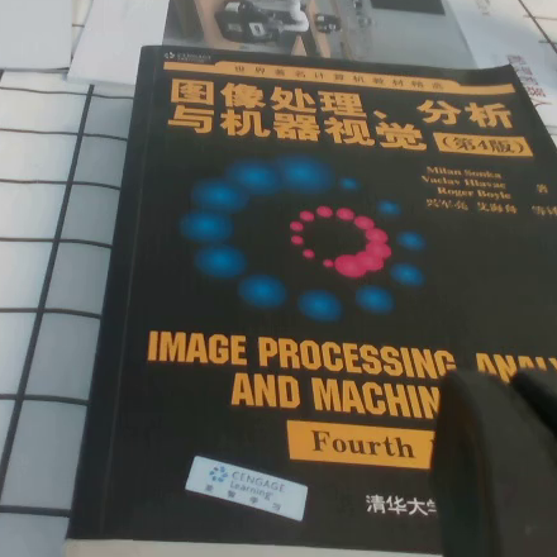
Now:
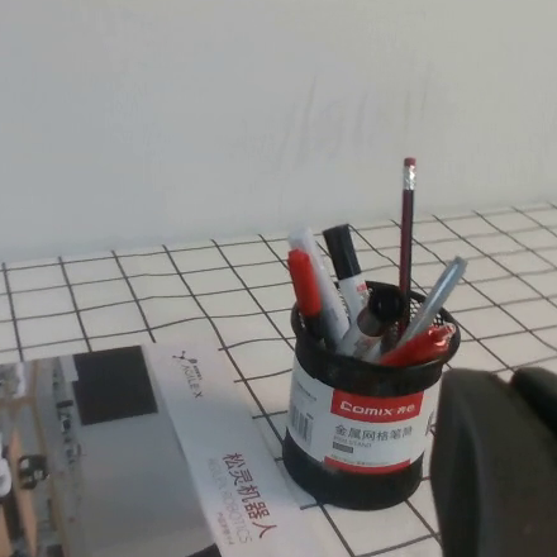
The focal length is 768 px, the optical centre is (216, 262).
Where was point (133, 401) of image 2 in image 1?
[422, 4]
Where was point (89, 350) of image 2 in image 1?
out of view
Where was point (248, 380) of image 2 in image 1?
[536, 18]
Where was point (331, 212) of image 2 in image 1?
out of view
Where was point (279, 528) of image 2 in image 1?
[553, 106]
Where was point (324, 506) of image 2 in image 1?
out of view
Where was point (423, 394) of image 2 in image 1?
out of view
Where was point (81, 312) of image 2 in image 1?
out of view
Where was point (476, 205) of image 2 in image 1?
out of view
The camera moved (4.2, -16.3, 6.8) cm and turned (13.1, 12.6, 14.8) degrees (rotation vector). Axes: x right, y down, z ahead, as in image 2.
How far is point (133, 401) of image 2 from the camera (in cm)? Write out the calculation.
In image 1: (422, 4)
Lens distortion: small
Without the rotation = (422, 4) rotated by (-13.1, -12.6, -14.8) degrees = (199, 172)
Disparity in y = 172 - 401 = -229 px
Pixels from centre = 172 - 262 = -90 px
Depth = (focal length * move down - pixels from centre * move ahead) / disparity = (768 * (-16.3) - (-90) * 6.8) / (-229) = (-12518.4 - (-612)) / (-229) = -11906.4 / (-229) = 52.0 cm
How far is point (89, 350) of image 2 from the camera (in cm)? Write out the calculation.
In image 1: out of view, so can't triangulate
Estimated depth ≈ 58.4 cm
